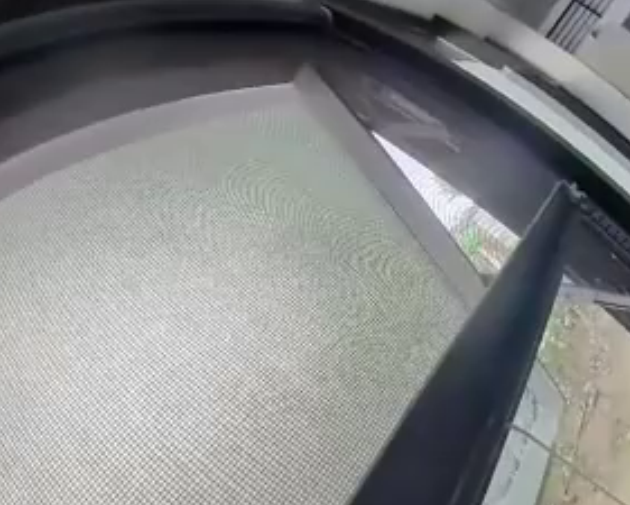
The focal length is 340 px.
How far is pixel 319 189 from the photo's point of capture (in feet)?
1.75

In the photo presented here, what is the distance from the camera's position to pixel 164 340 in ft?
1.11

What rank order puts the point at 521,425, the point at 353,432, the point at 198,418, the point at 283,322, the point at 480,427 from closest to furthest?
1. the point at 480,427
2. the point at 198,418
3. the point at 353,432
4. the point at 283,322
5. the point at 521,425

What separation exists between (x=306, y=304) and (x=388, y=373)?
137 mm

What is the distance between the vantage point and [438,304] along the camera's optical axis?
0.52 metres

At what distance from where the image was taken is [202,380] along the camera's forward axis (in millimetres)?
330

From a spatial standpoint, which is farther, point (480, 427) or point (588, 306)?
point (588, 306)

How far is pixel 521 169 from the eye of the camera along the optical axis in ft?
1.41

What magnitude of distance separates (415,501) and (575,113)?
7.278ft

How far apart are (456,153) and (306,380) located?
15.49 inches

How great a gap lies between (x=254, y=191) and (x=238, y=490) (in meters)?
0.35

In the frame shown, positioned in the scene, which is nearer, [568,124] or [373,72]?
[373,72]

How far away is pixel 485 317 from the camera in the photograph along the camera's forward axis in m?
0.14

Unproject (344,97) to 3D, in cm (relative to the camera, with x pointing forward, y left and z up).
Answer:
(59.6, -3.6, 26.0)

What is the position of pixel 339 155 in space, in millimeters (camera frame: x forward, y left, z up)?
(595, -35, 159)

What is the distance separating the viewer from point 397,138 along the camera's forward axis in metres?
0.57

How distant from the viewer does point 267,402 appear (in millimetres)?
340
